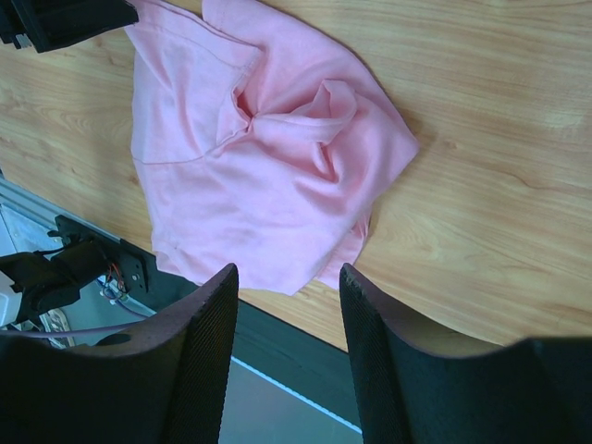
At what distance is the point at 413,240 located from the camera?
0.305m

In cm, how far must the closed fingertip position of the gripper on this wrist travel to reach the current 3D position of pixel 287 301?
28.2

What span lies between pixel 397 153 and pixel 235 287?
16.1cm

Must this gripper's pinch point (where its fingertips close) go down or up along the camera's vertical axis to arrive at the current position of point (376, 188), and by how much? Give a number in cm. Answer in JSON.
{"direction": "up", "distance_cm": 4.3}

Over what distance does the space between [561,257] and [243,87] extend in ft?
0.892

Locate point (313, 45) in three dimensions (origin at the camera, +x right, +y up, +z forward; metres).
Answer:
(0.016, 0.129, 0.263)

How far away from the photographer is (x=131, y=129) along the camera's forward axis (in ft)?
1.358

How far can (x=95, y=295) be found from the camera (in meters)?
0.668

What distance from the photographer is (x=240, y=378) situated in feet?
1.803

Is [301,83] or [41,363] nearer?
[41,363]

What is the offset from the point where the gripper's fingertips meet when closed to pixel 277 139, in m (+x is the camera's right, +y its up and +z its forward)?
(-0.009, 0.082, 0.122)

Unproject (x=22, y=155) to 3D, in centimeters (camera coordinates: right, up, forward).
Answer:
(-43.3, 10.4, 56.9)

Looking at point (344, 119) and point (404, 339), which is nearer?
point (404, 339)

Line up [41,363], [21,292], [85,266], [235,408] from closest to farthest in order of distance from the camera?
[41,363] → [21,292] → [85,266] → [235,408]

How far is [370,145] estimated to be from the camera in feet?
0.804

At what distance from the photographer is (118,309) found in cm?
64.4

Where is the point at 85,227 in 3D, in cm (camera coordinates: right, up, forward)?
(-33.0, -1.1, 56.9)

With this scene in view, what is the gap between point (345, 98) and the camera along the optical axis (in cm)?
25.1

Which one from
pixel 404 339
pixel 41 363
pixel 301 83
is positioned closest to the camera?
pixel 41 363

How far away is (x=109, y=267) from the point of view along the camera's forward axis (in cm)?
56.4

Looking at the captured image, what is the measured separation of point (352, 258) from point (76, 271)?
0.412 m

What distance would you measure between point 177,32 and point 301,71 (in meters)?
0.131

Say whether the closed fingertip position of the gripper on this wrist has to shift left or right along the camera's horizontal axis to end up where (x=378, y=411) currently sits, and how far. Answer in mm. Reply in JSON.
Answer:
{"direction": "right", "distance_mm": 21}

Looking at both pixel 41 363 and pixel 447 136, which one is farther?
pixel 447 136

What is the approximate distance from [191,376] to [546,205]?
26.1cm

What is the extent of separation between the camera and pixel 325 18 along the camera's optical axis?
0.256 metres

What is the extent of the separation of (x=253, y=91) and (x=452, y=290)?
0.240 m
